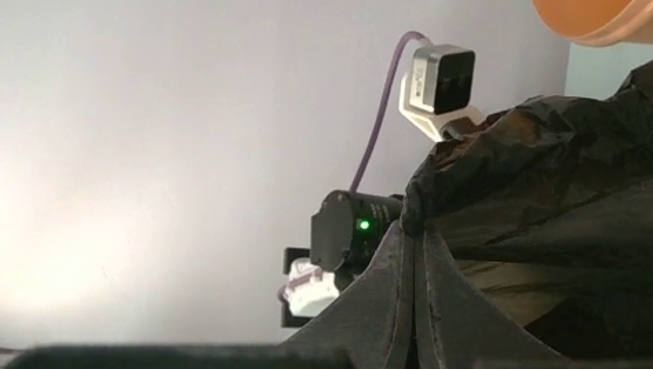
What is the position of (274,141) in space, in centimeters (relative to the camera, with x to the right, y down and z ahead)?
(-7.4, -6.5, 91.0)

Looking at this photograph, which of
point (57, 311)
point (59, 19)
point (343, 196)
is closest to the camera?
point (343, 196)

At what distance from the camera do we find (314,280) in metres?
0.627

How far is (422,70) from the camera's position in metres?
0.392

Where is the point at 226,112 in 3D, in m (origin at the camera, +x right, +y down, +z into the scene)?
(-0.142, -0.106, 0.894)

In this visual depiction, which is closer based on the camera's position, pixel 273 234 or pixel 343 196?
pixel 343 196

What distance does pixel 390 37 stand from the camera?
0.894 m

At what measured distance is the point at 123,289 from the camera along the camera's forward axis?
932 millimetres

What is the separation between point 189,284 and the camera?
0.940m

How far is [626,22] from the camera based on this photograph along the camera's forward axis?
340mm

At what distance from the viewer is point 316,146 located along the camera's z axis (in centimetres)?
91.6

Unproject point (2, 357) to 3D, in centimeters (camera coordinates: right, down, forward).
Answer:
(-45.0, 24.2, 92.3)

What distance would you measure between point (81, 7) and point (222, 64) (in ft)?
0.635

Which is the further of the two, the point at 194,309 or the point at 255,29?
the point at 194,309

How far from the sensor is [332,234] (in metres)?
0.407

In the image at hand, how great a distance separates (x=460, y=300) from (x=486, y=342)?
0.051 feet

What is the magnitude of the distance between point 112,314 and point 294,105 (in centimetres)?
40.8

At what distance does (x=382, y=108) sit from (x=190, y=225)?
13.16 inches

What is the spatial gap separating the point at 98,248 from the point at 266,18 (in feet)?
1.345

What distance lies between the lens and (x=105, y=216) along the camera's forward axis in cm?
90.8

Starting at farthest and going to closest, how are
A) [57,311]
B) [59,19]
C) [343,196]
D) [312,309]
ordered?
[57,311]
[59,19]
[312,309]
[343,196]

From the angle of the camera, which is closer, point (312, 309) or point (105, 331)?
point (312, 309)

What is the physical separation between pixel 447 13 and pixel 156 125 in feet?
1.512
